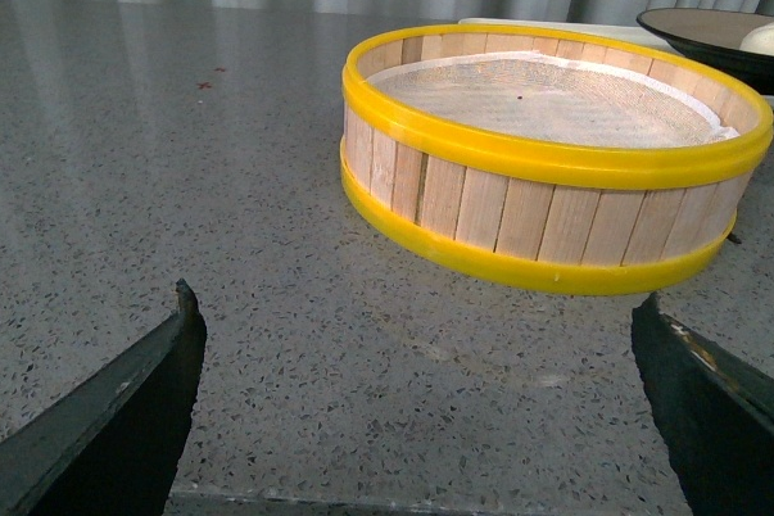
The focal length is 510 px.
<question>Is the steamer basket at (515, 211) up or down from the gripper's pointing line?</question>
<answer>down</answer>
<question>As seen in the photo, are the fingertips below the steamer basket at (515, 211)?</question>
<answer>yes</answer>
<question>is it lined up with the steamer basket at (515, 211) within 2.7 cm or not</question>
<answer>no</answer>
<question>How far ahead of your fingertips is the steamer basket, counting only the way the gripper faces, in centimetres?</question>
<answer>10.2 cm</answer>
